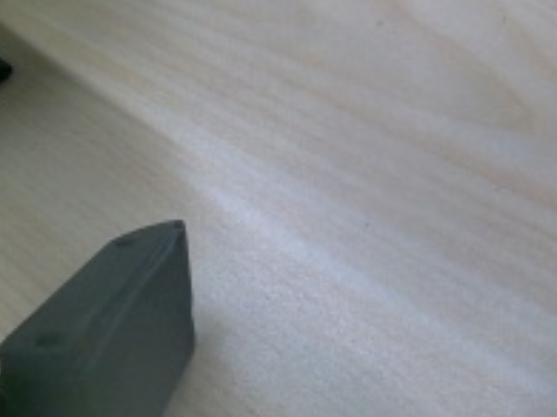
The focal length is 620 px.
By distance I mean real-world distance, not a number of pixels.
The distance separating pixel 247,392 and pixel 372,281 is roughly 1 inch.
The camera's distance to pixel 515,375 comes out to 4 inches.
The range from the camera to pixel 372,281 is 4 inches.
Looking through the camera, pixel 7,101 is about 5 inches away.
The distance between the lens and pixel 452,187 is 5 inches.
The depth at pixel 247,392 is 4 inches.
